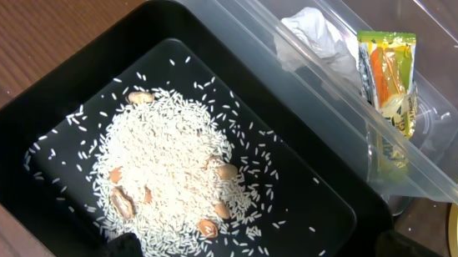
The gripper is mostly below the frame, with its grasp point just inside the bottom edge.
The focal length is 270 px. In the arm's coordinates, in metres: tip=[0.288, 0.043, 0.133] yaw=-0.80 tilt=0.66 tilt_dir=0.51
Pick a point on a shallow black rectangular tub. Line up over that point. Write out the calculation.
Shallow black rectangular tub: pixel (347, 214)
Spot straight below the gripper: (224, 219)
Error right in the image ≈ 0.112 m
Error up in the image ≈ 0.004 m
Image right, in the arm's axes = (cos(yaw), sin(yaw)) = (cos(-0.80), sin(-0.80)) = (0.697, -0.717)
Image up, in the arm's axes = (-sin(yaw), cos(yaw)) = (0.717, 0.697)
Move = error right × image right + error up × image up = 0.112 × (0.697, -0.717) + 0.004 × (0.717, 0.697) = (0.081, -0.078) m
Goal = tip + move = (0.288, 0.043) + (0.081, -0.078) = (0.369, -0.035) m
Distance to move = √(0.081² + (-0.078)²) = 0.112 m
Lined up to begin with (within 0.02 m)? 0.112 ≥ 0.02, so no
